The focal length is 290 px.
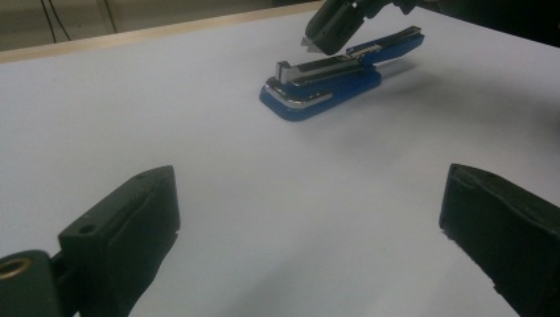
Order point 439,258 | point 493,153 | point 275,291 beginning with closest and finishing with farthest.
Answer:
point 275,291
point 439,258
point 493,153

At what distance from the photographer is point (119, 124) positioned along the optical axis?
0.780ft

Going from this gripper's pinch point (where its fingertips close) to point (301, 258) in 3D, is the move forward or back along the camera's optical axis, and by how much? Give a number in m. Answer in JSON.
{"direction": "forward", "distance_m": 0.049}

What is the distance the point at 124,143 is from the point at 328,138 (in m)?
0.163

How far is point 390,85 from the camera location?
1.043 feet

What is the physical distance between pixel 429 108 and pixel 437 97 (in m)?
0.031

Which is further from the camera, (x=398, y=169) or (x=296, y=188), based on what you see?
(x=398, y=169)

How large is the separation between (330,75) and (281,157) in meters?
0.106

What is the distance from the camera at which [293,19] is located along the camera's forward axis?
448mm

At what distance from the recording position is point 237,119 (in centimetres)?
25.4

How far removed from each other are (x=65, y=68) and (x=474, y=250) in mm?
376

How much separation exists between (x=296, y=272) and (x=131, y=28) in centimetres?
152.0

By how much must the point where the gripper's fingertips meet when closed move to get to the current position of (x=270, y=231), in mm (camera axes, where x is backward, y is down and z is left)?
(-60, 37, 16)

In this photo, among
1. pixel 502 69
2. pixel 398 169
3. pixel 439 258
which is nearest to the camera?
pixel 439 258

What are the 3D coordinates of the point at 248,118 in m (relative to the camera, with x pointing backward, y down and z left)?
(-0.256, -0.036, 0.028)

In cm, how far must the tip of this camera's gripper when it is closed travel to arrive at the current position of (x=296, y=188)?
8.7

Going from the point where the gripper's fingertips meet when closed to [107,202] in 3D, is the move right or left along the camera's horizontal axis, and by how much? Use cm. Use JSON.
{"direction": "left", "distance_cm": 5.2}

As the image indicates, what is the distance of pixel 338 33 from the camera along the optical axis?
0.770ft

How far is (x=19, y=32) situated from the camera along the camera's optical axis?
3.468ft

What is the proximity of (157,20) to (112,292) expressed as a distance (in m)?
1.601

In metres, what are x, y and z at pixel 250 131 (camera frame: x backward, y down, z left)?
(-0.243, -0.023, 0.025)

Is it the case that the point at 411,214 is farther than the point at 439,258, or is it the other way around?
the point at 411,214

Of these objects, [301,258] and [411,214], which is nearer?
[301,258]

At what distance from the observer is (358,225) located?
181 millimetres

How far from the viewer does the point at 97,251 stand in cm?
5.9

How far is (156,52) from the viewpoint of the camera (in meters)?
0.338

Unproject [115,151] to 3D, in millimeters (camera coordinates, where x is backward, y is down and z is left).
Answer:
(-215, -6, 124)
